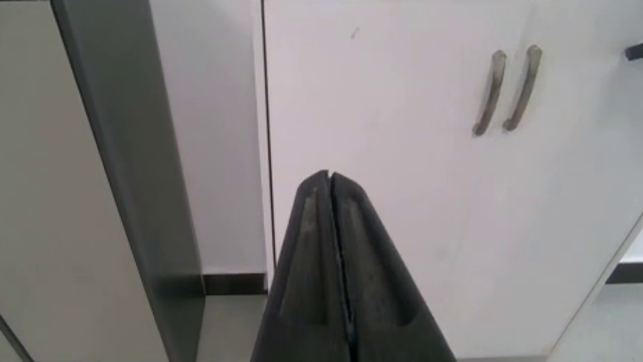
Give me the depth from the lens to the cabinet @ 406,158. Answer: About 0.511m
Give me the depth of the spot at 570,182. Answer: About 0.548m
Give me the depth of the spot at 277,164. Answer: About 0.504m
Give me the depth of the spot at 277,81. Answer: About 0.444m
